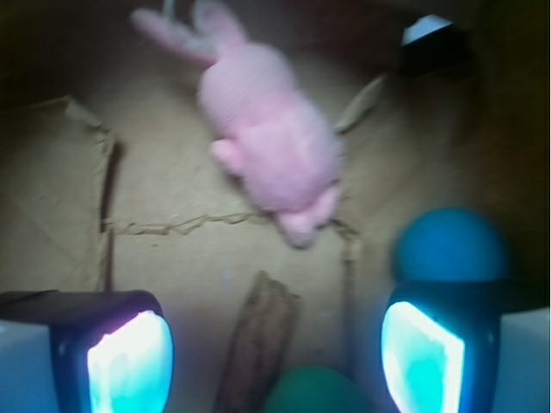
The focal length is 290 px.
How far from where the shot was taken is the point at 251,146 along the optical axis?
102 millimetres

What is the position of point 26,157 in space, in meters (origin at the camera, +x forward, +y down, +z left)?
(0.122, -0.025, 0.108)

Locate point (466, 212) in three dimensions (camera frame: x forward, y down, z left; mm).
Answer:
(106, 1, -79)

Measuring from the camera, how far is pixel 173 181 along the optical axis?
0.130 meters

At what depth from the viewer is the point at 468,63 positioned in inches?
4.36

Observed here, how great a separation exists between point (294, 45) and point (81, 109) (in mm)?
100

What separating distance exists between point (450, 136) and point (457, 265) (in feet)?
0.213

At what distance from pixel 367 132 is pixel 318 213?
0.153 feet

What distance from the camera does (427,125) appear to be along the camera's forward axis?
13.1cm

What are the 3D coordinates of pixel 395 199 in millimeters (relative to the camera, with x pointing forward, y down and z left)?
(131, -5, -62)

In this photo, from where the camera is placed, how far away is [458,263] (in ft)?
0.318

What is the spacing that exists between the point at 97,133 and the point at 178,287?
0.077 metres

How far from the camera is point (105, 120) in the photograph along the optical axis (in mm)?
130

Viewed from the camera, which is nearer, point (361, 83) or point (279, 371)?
point (279, 371)

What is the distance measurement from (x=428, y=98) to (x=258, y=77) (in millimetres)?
86

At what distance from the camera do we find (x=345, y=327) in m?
0.124

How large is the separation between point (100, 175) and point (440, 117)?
0.158 m

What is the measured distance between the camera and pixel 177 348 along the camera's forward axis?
0.389 feet

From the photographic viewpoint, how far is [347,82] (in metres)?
0.134
